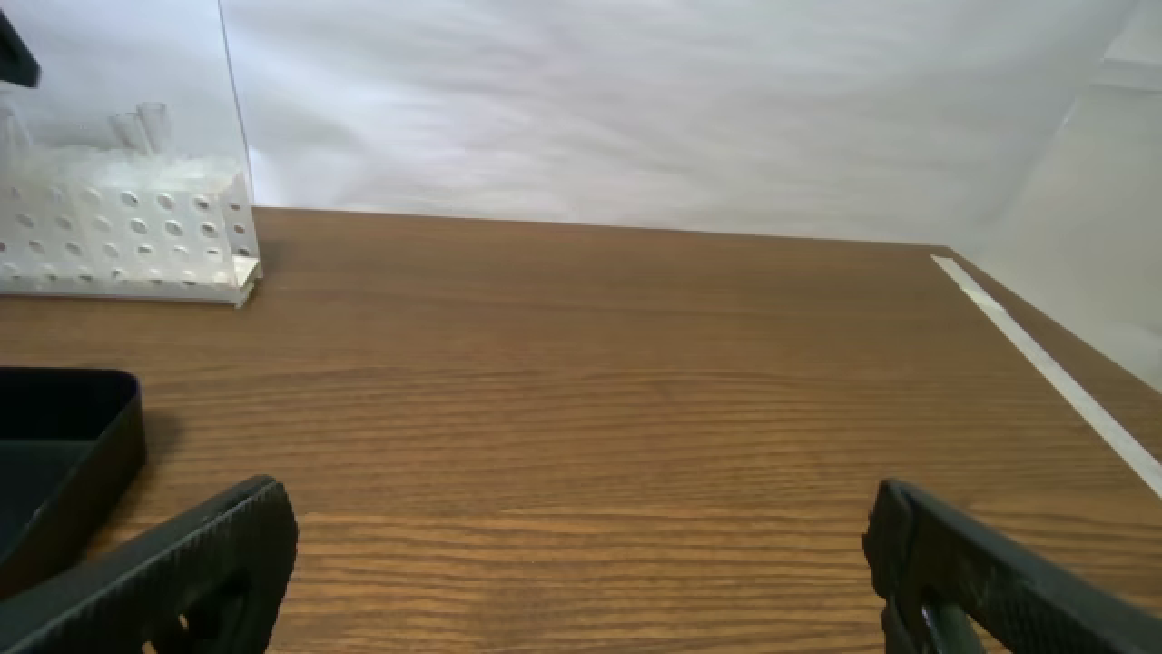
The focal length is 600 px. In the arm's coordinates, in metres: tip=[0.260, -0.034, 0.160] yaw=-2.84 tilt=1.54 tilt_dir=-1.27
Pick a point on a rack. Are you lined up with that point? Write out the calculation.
Rack: pixel (126, 229)
Where the gripper would land if lowered straight down: below the image
Offset right in the image ~ -0.299 m
Offset up in the image ~ 0.296 m
Image right, in the arm's axes = (cos(yaw), sin(yaw)) = (cos(-2.84), sin(-2.84)) = (-0.955, -0.297)
Image up, in the arm's axes = (-sin(yaw), cos(yaw)) = (0.297, -0.955)
Move = offset right * image right + offset up * image up = -0.299 * (-0.955, -0.297) + 0.296 * (0.297, -0.955) = (0.373, -0.194) m
Goal = tip + move = (0.260, -0.034) + (0.373, -0.194) = (0.633, -0.228) m
Distance to move = sqrt(0.373**2 + (-0.194)**2) = 0.420 m
Lined up (within 0.02 m)? 0.420 >= 0.02, so no
